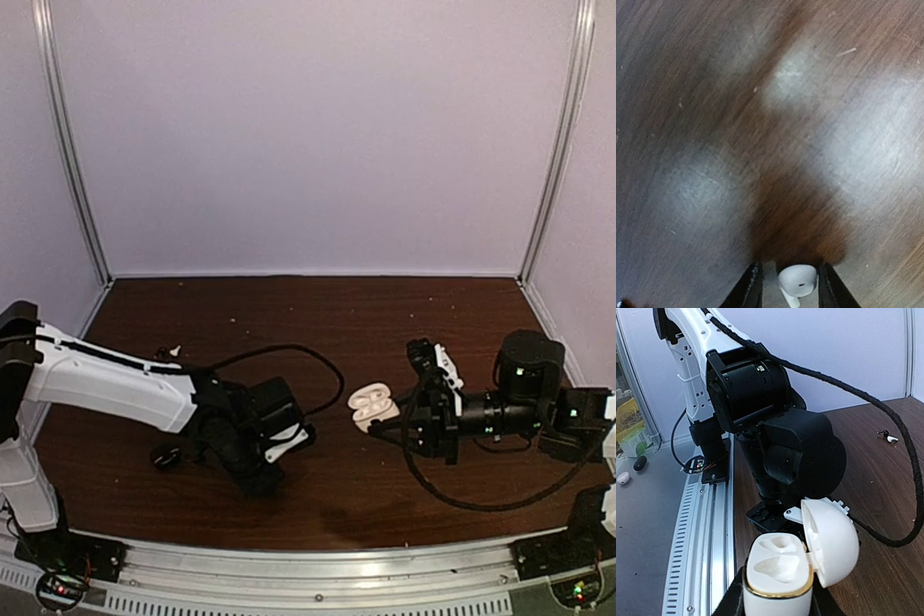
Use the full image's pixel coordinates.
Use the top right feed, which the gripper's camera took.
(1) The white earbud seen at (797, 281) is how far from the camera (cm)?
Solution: 8.4 cm
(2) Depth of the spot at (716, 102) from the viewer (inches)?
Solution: 3.1 in
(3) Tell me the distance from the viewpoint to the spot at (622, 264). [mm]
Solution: 101 mm
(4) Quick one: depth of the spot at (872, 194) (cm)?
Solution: 8.3 cm
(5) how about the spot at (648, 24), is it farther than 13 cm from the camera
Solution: No
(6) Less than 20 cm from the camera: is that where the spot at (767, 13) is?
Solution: Yes
